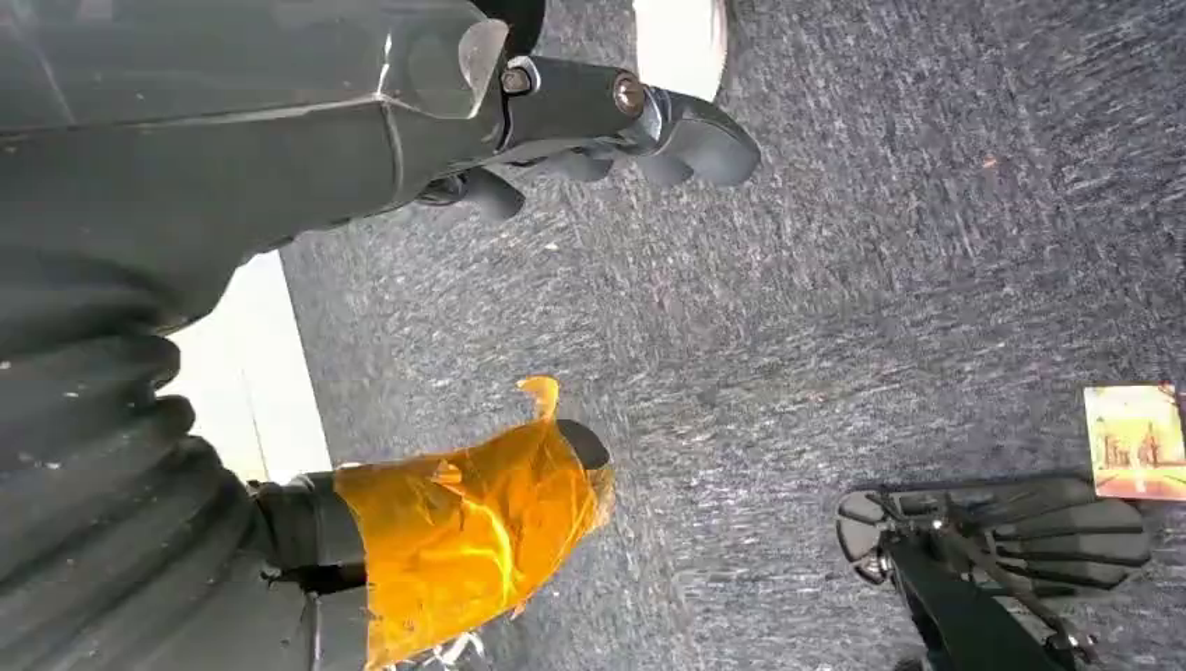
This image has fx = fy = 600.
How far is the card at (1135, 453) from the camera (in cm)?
47.0
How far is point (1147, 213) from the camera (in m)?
0.450
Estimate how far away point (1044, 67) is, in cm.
47.5
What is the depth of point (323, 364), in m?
1.255
